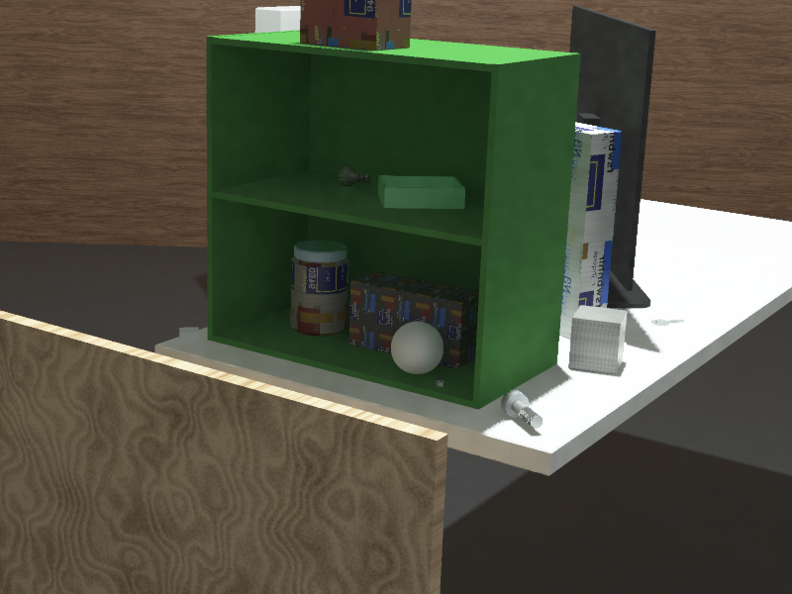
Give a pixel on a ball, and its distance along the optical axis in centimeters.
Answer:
(417, 347), 156.5 centimeters

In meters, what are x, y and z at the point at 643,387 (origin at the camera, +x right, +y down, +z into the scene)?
(0.315, 0.115, 1.613)

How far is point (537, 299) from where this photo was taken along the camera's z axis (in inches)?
62.92

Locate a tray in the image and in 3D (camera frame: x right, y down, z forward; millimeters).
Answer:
(421,195), at (32, -129, 1608)

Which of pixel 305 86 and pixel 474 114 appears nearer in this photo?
pixel 474 114

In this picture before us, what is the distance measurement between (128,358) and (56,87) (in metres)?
3.76

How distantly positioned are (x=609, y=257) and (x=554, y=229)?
20.7cm

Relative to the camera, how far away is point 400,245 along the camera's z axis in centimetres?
178.5

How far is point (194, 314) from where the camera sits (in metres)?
4.17

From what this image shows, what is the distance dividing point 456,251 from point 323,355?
0.24 m

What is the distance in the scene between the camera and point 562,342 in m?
1.78

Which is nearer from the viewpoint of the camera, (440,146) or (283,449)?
(283,449)

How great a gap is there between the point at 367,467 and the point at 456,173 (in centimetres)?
61.8

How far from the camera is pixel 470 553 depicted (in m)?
2.62

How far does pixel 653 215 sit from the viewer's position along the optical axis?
103.69 inches

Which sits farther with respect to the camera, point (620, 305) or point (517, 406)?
point (620, 305)

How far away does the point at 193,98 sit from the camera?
488.5 cm

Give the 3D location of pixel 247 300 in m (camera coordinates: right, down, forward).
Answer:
(-0.208, 0.005, 1.777)

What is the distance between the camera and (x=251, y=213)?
175.0 centimetres
